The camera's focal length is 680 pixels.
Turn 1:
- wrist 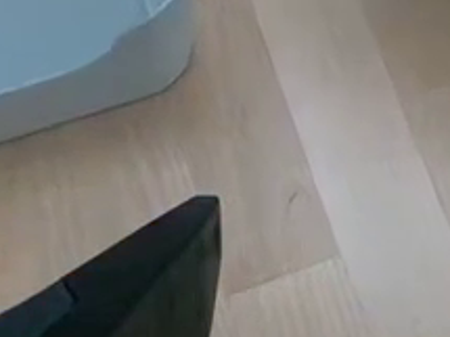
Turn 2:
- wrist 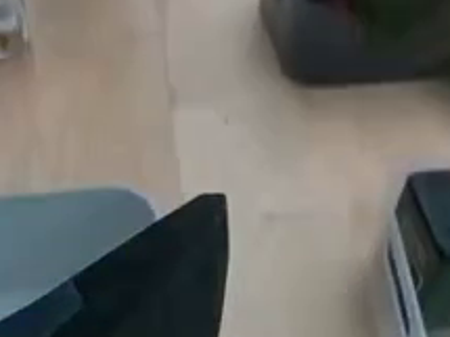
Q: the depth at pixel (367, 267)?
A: Maybe 42.3 centimetres.
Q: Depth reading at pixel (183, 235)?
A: It's 9.0 centimetres away.
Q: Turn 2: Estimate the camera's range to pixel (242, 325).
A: Its depth is about 39.1 centimetres.
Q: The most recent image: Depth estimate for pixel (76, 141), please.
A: 46.5 centimetres.
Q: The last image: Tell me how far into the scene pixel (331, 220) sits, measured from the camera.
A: Depth: 44.2 centimetres.
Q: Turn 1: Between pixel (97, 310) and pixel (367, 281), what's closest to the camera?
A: Pixel (97, 310) is nearer.
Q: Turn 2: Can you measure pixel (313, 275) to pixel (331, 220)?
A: Best guess: 4.4 centimetres.
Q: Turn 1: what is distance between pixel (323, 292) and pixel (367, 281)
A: About 1.8 centimetres.
